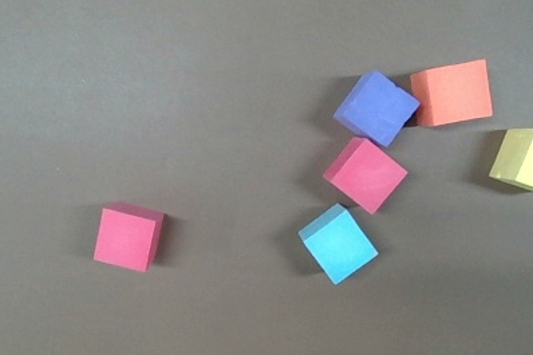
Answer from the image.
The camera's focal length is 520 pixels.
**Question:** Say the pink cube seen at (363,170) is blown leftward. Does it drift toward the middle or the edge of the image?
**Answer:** The middle

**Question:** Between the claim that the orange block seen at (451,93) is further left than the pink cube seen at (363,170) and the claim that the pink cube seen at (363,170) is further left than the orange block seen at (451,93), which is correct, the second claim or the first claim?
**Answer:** The second claim

